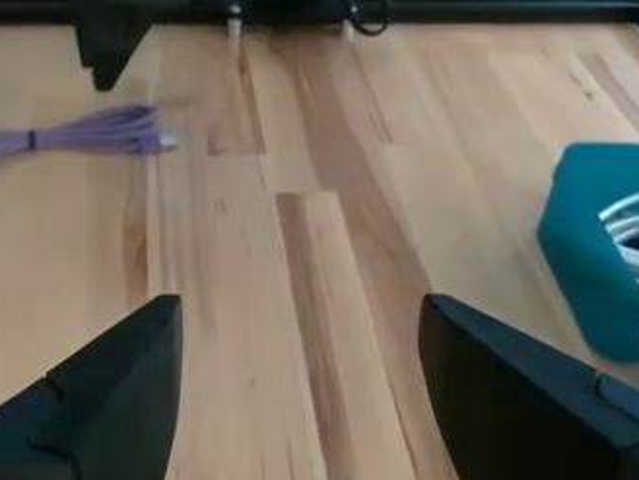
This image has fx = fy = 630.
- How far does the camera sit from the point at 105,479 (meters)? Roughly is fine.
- 0.07 m
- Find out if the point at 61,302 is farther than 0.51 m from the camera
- no
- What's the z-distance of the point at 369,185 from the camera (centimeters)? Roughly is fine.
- 45 cm
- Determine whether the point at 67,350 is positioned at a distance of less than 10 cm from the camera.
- no
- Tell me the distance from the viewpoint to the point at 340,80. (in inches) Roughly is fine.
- 21 in
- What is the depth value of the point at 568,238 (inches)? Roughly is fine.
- 16 in
